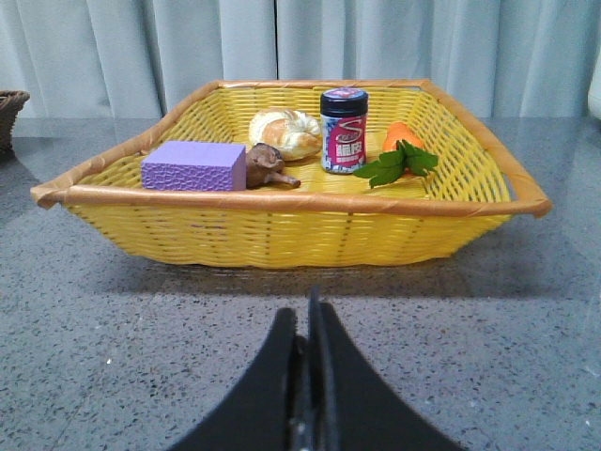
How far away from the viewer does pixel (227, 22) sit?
Roughly 702 millimetres.

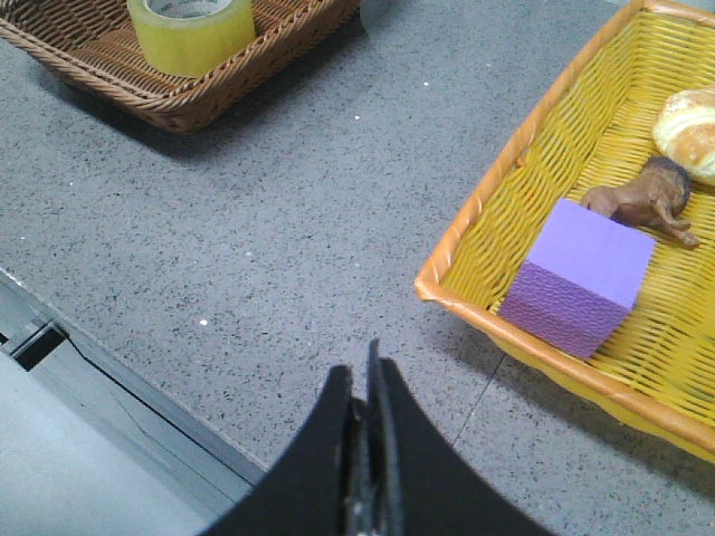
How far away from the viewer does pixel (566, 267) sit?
Roughly 305 millimetres.

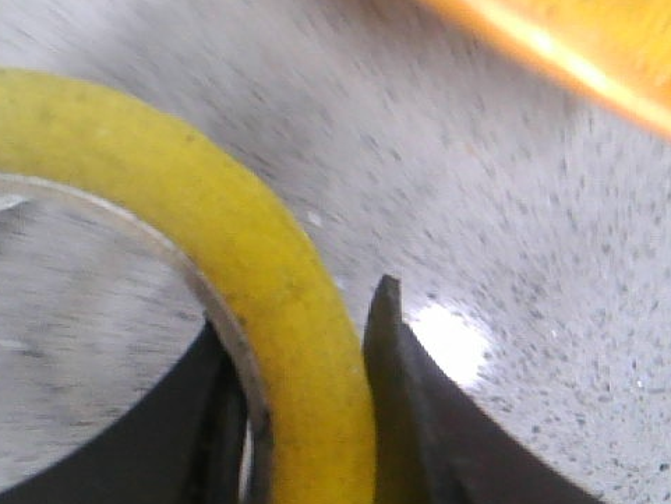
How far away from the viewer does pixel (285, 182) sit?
Roughly 214 millimetres.

